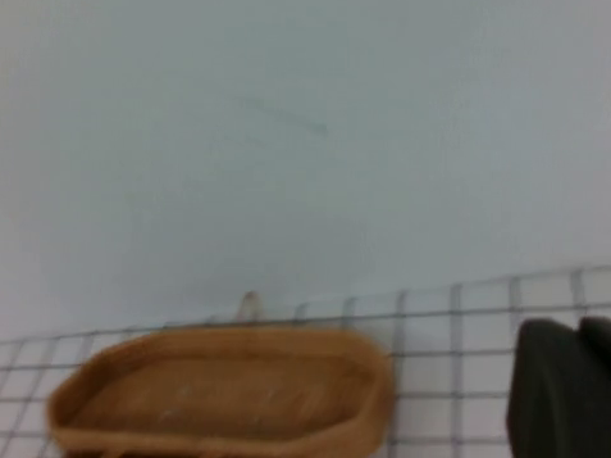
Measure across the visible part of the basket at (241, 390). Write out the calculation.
Physical size: about 28.9 cm
Edges: (55, 391), (393, 391)
Apparent size = 393 - 55 = 338 px
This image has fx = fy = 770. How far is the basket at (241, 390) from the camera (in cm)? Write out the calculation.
Distance = focal length * physical size / apparent size = 770 * 28.9 / 338 = 65.8 cm
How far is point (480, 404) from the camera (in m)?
0.582
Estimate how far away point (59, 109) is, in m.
0.615
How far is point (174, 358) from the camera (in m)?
0.697
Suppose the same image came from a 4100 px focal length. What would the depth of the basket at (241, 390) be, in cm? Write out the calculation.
Distance = focal length * physical size / apparent size = 4100 * 28.9 / 338 = 350.6 cm
